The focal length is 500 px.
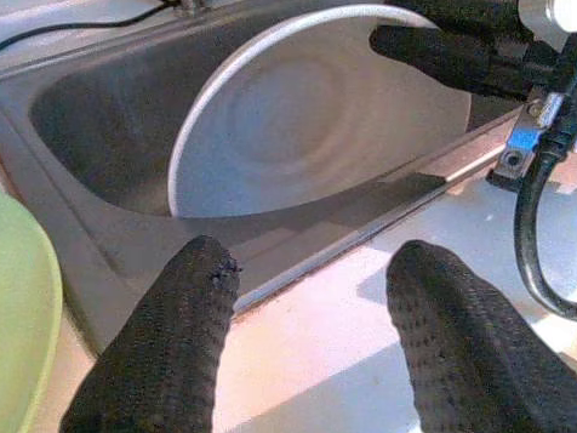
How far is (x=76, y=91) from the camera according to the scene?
1.513ft

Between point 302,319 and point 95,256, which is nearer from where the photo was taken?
point 302,319

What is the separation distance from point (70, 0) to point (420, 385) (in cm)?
58.2

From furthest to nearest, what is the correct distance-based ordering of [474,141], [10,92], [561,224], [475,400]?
[10,92]
[474,141]
[561,224]
[475,400]

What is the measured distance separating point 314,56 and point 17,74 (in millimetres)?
328

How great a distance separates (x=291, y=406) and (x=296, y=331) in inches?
1.18

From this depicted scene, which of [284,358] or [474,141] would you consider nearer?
[284,358]

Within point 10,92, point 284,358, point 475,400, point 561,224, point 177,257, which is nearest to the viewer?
point 475,400

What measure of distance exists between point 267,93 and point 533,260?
0.185 metres

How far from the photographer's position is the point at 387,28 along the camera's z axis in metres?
0.229

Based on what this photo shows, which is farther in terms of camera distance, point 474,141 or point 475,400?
point 474,141

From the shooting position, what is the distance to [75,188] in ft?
0.900

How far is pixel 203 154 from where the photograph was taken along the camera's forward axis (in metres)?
0.264

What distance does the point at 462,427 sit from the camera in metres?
0.069

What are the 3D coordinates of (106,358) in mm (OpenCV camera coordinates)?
(-26, 20, 68)

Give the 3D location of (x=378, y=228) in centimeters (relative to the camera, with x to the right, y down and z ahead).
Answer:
(3.9, 0.6, 21.5)

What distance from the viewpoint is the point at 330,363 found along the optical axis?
16.3 cm

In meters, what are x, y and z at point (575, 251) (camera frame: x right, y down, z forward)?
(0.114, 0.014, 0.199)

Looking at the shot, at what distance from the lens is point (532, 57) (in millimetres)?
173

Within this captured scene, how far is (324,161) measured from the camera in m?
0.327

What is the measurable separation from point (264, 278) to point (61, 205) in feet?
0.424

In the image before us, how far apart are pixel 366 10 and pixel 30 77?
358 millimetres

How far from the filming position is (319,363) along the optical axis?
0.536ft
